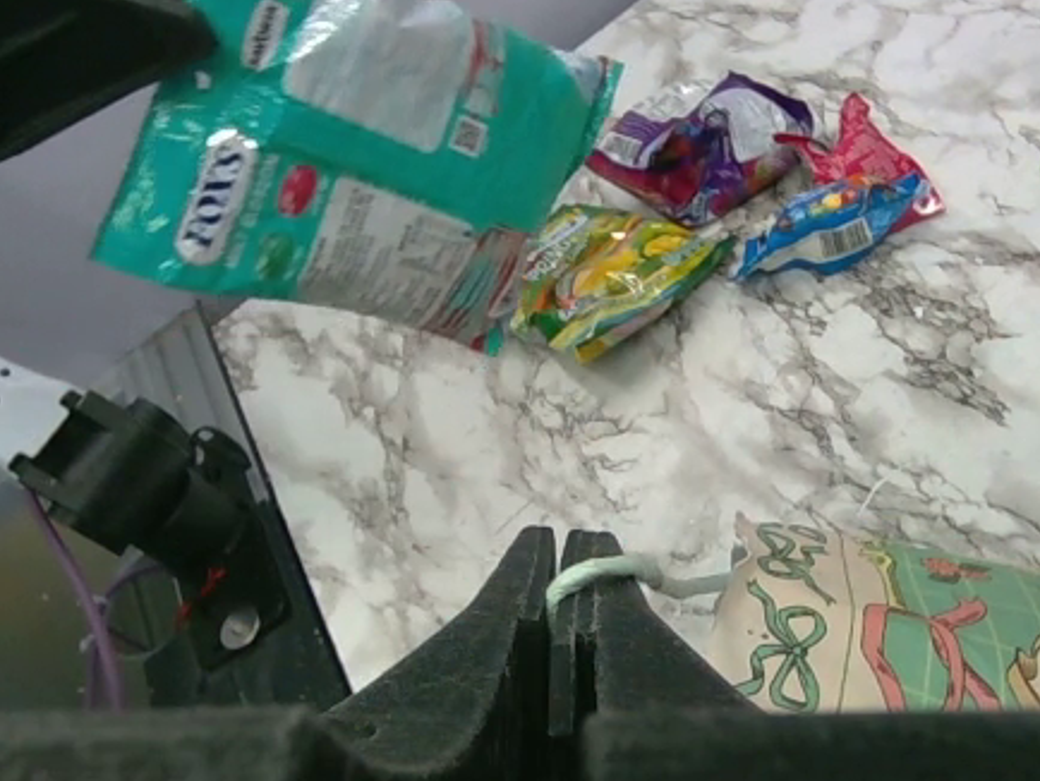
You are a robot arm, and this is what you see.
Input: Which of the image's two halves, left or right, should you print if you want the purple packet at x=691, y=154 out of the print?
Output: Left
Input: If the purple packet at x=691, y=154 is the target, which direction of camera turn would worsen the aim, left or right?
Output: Left
